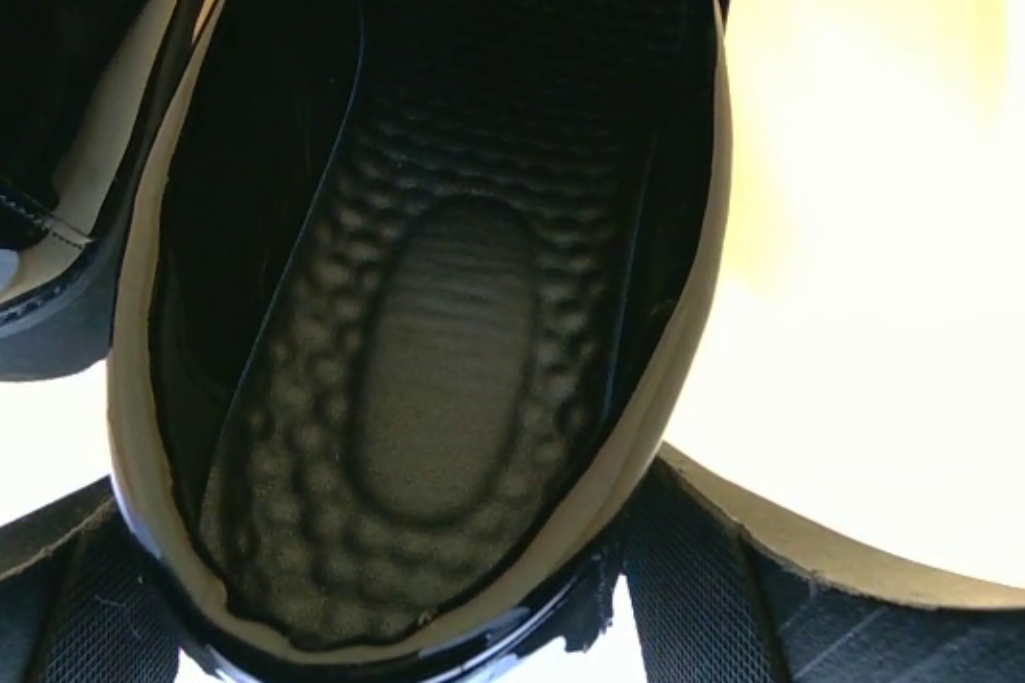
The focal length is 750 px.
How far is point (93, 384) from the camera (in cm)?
33.9
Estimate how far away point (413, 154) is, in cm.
16.6
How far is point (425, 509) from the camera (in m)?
0.130
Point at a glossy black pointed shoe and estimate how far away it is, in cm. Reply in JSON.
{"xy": [425, 248], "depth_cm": 15.6}
